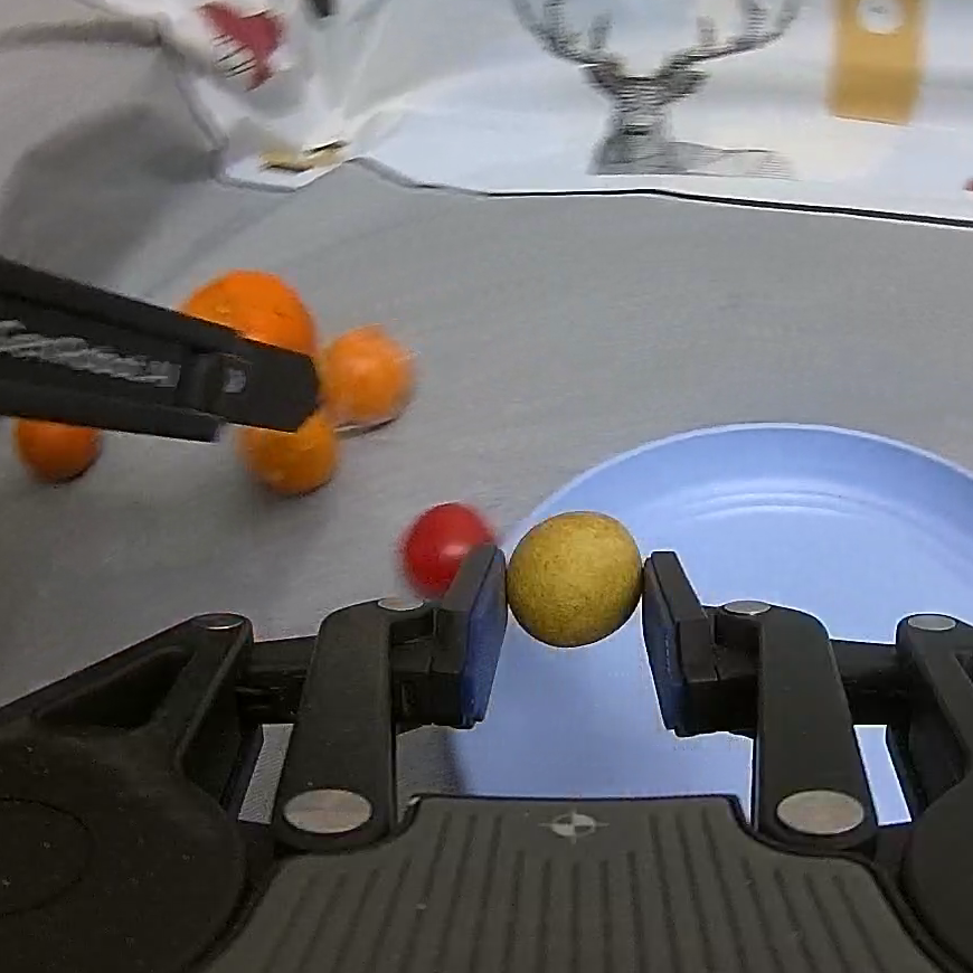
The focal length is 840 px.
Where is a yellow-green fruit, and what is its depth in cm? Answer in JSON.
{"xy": [574, 569], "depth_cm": 13.9}
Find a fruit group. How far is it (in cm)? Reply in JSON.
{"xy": [53, 449], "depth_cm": 30.0}
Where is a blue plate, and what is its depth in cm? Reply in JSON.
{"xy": [853, 529], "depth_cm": 27.7}
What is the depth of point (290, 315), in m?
0.198
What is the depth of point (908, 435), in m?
0.320
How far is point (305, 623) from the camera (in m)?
0.263
